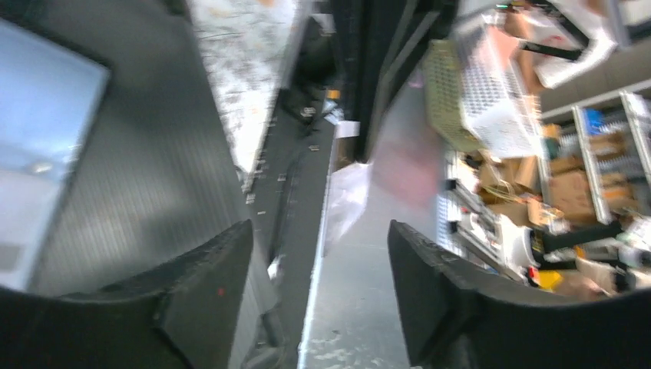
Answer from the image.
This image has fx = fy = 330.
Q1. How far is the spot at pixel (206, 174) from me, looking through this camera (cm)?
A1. 24.3 centimetres.

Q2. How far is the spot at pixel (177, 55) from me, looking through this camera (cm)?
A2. 24.6 centimetres.

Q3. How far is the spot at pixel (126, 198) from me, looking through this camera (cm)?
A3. 20.2 centimetres.

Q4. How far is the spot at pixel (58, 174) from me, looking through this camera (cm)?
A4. 17.7 centimetres.

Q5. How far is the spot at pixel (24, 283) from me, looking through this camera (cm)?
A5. 15.6 centimetres.

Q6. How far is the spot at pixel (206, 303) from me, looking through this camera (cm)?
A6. 9.1 centimetres.

